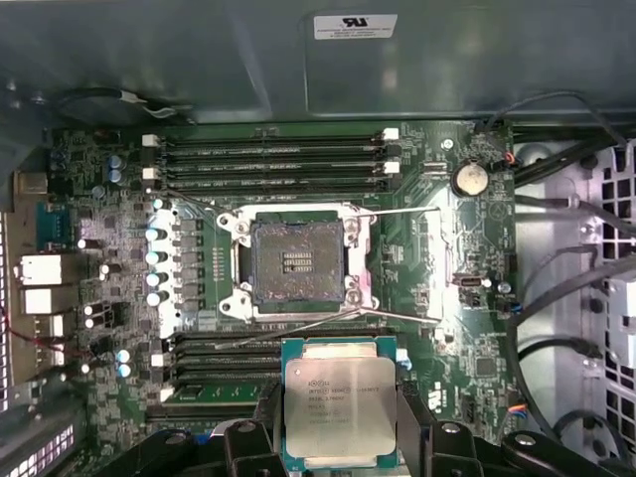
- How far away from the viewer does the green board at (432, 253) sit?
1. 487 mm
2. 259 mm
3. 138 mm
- 2.
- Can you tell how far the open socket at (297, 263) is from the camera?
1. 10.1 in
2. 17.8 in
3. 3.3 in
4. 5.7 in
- 1.
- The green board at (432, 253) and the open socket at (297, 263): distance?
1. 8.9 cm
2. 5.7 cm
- 1.
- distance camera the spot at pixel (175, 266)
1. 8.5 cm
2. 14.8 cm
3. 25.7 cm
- 3.
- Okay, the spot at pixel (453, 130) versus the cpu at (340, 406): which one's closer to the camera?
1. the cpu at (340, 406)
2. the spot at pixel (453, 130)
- 1.
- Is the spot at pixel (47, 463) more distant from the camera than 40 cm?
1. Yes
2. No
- 2.
